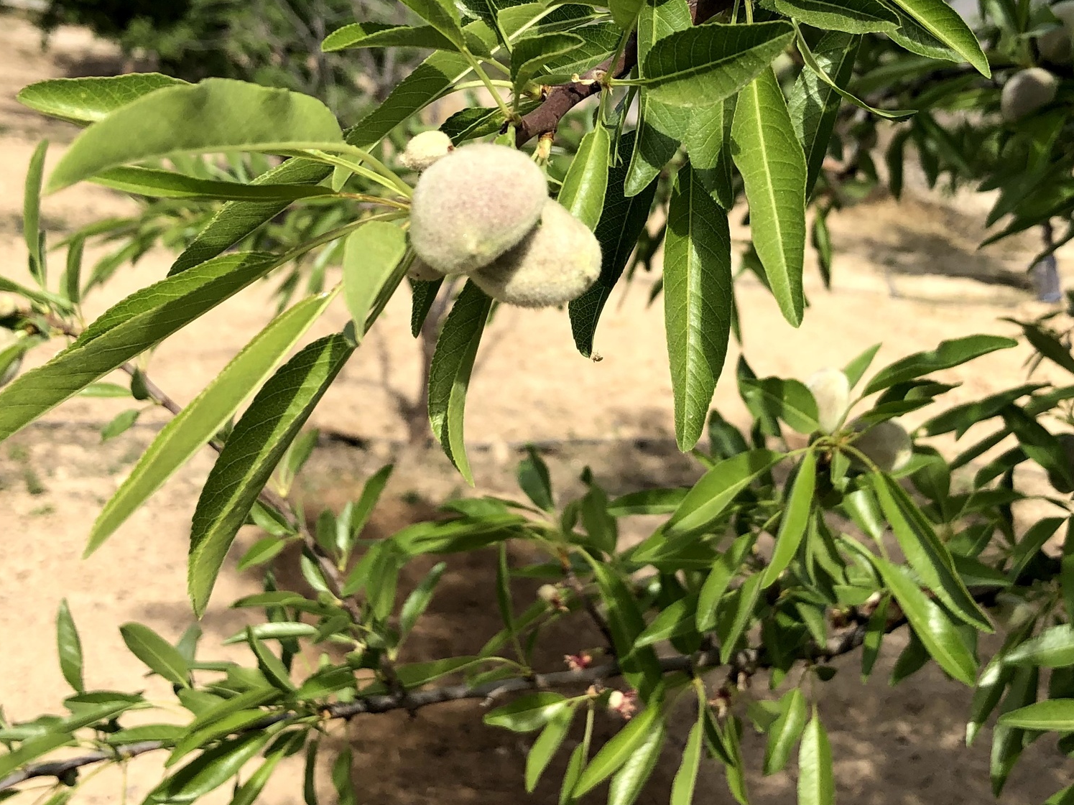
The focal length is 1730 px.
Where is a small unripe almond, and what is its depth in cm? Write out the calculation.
Location: (474, 206)
Edge pixels: (416, 253), (531, 161)
Span in pixels = √((531 - 416)² + (253 - 161)²) = 147 px
Actual span ≈ 2.9 cm
Depth = focal length · actual span / span in pixels = 1730 · 2.9 / 147 = 34.1 cm
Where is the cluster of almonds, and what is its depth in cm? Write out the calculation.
Location: (495, 224)
Edge pixels: (402, 156), (586, 290)
Span in pixels = √((586 - 402)² + (290 - 156)²) = 228 px
Actual span ≈ 4.5 cm
Depth = focal length · actual span / span in pixels = 1730 · 4.5 / 228 = 34.1 cm
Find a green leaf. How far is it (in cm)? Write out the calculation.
Location: (197, 126)
Edge pixels: (59, 159), (325, 106)
Span in pixels = √((325 - 59)² + (159 - 106)²) = 271 px
Actual span ≈ 4.6 cm
Depth = focal length · actual span / span in pixels = 1730 · 4.6 / 271 = 29.4 cm
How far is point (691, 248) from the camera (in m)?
0.399
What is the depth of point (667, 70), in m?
0.365
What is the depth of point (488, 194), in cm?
33.6
